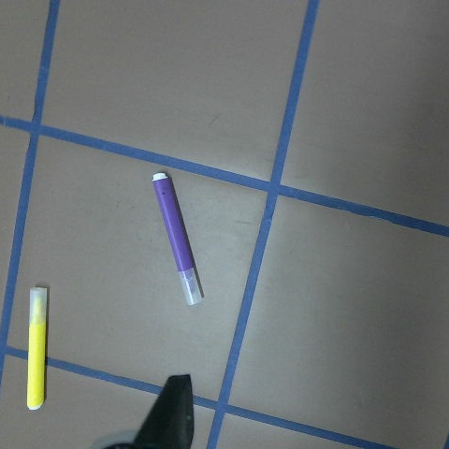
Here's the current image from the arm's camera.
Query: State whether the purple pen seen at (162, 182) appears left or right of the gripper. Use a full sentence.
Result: The purple pen seen at (162, 182) lies to the gripper's left.
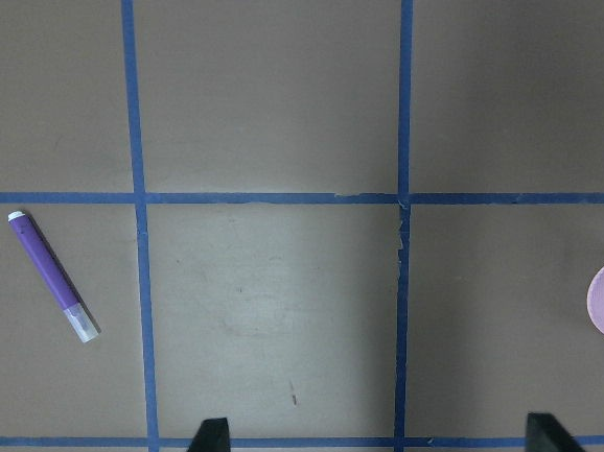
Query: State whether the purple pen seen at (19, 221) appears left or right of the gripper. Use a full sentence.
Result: The purple pen seen at (19, 221) lies to the gripper's left.
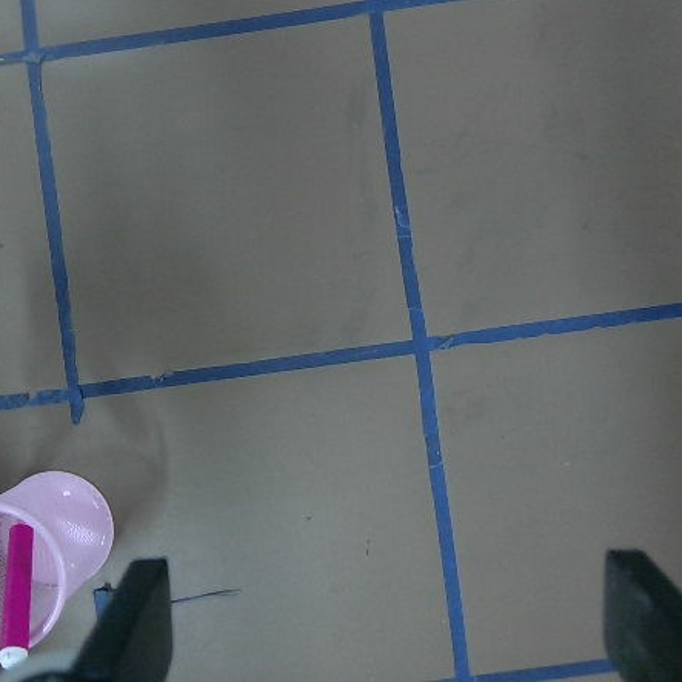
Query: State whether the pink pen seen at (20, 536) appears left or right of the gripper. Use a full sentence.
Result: The pink pen seen at (20, 536) lies to the gripper's left.
